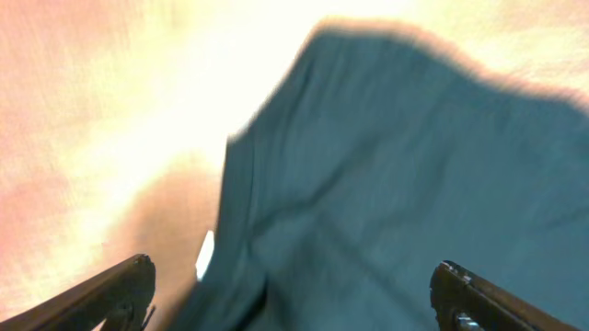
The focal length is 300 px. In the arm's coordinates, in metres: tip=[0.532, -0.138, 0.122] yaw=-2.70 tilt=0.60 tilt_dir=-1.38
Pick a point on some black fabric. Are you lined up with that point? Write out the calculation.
Black fabric: at (403, 168)
Spot straight below the gripper: (266, 232)
Offset right in the image ≈ 0.109 m
Offset up in the image ≈ 0.049 m
Image right, in the arm's axes = (cos(yaw), sin(yaw)) = (cos(-2.70), sin(-2.70)) = (-0.904, -0.427)
Image up, in the arm's axes = (-sin(yaw), cos(yaw)) = (0.427, -0.904)
Move = offset right · image right + offset up · image up = 0.109 · (-0.904, -0.427) + 0.049 · (0.427, -0.904) = (-0.078, -0.091) m
Goal = tip + move = (0.532, -0.138) + (-0.078, -0.091) = (0.454, -0.229) m
Length of the move = √((-0.078)² + (-0.091)²) = 0.120 m
Lined up (within 0.02 m)? 0.120 ≥ 0.02, so no
